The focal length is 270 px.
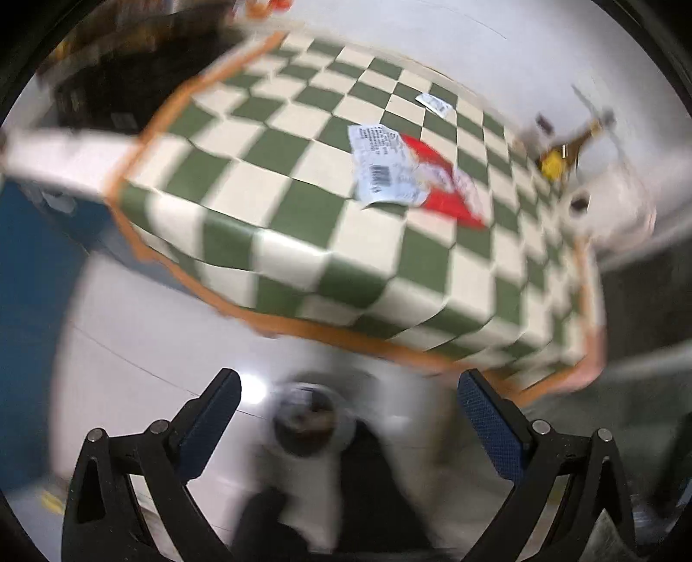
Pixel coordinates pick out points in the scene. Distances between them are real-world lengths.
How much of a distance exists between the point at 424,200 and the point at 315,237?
148 millimetres

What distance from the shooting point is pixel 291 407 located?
32.13 inches

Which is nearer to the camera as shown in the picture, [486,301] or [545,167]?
[486,301]

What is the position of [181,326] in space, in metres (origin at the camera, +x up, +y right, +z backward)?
(-0.132, -0.637, -0.873)

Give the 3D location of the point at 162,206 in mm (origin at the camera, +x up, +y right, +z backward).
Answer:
(96, -206, -233)

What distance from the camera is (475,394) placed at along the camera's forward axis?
94mm

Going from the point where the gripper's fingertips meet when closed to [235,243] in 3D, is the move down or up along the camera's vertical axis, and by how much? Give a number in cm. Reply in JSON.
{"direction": "up", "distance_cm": 8.7}

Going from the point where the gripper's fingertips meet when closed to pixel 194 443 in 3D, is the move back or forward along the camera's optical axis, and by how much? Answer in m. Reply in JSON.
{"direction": "back", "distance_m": 0.065}

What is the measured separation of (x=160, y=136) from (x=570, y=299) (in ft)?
2.40

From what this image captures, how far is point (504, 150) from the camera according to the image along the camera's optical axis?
17.86 inches

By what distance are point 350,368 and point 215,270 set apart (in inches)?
31.28

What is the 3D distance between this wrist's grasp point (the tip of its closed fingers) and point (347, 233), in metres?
0.18

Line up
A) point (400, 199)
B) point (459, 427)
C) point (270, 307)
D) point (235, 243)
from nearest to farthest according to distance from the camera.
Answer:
point (235, 243) → point (400, 199) → point (270, 307) → point (459, 427)

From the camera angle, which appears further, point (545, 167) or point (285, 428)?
point (285, 428)

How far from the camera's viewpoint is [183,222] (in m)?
0.24

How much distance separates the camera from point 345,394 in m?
0.97

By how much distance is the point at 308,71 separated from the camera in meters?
0.36

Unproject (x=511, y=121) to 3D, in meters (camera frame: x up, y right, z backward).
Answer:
(0.434, 0.420, -0.467)

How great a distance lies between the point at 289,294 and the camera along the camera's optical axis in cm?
32.1

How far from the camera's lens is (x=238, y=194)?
0.839ft

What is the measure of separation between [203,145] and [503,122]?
2.194ft

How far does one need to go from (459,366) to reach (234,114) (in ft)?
1.87

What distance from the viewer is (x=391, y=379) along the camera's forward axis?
40.55 inches

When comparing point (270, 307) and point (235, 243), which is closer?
point (235, 243)

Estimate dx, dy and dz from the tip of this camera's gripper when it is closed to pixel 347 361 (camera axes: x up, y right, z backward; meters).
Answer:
(-0.236, 0.007, -0.879)

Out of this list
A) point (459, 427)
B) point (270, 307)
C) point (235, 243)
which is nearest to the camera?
point (235, 243)

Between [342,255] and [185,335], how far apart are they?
0.88 metres
